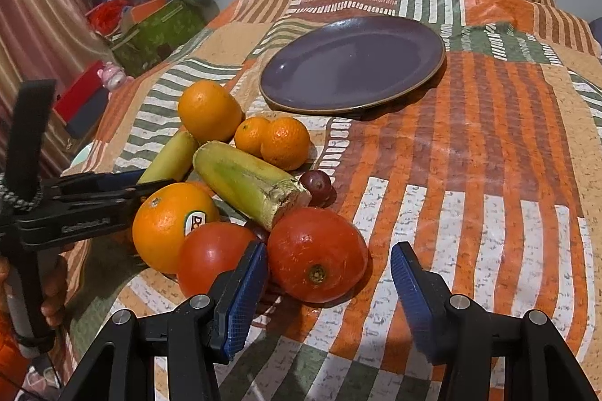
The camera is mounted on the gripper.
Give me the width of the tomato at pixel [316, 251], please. 0.044 m
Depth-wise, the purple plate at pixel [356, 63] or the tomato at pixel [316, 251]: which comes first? the tomato
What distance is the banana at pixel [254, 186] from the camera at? 0.143 m
